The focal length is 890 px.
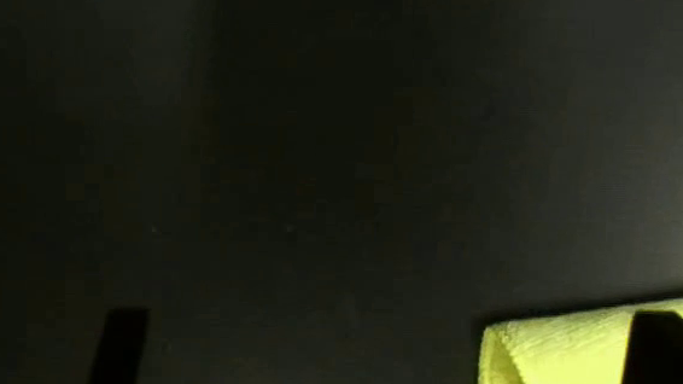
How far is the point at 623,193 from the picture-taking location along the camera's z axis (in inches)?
15.26

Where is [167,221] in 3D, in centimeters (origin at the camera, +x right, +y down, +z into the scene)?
(-7.6, 1.3, 37.8)

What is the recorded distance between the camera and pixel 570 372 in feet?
1.25

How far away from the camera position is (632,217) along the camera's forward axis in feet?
1.27

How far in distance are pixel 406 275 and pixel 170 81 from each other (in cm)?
13.1

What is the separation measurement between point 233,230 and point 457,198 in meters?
0.10

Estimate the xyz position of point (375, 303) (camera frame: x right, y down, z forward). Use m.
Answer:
(0.014, 0.048, 0.386)

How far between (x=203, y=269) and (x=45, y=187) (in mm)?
78

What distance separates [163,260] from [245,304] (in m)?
0.04

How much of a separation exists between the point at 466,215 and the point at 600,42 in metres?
0.09

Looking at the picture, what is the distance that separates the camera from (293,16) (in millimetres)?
375

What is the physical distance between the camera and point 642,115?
385 millimetres

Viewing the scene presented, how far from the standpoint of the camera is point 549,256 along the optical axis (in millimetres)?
388

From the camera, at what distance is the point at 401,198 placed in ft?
1.26

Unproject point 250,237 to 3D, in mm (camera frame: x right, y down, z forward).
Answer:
(-40, 20, 381)

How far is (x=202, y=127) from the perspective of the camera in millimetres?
377

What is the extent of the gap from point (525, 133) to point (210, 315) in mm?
154

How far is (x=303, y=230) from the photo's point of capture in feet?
1.25
